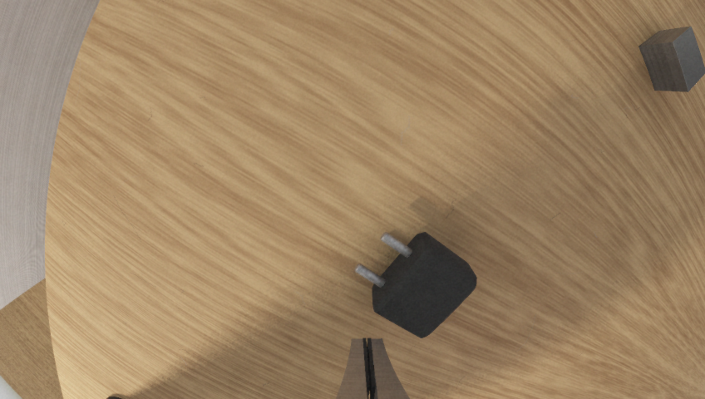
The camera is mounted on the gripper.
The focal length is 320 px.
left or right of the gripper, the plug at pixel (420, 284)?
right
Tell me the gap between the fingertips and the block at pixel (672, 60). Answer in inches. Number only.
8.5
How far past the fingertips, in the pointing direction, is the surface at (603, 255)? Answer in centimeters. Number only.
2.1
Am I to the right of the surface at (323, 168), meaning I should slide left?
yes
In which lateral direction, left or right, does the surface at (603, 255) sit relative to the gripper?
right
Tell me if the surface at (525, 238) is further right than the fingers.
yes
